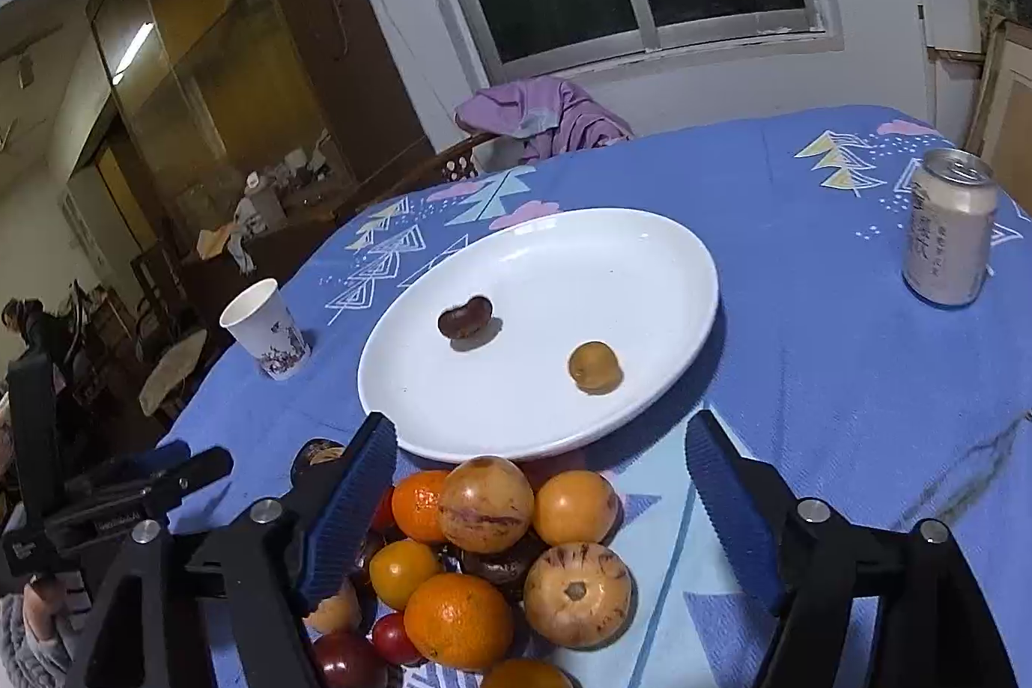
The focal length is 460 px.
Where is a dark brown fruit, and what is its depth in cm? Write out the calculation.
Location: (463, 322)
Opposite edges: (440, 332), (492, 306)
Span in pixels = √((492 − 440)² + (332 − 306)²) = 58 px
True span ≈ 4.3 cm
Distance = focal length × true span ÷ span in pixels = 460 × 4.3 ÷ 58 = 34.1 cm
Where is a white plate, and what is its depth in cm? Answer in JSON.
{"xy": [624, 278], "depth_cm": 35.0}
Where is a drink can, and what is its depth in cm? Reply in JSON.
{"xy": [937, 234], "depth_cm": 20.1}
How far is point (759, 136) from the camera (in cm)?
48.5
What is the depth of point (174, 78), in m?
1.143
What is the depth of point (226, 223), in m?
1.569
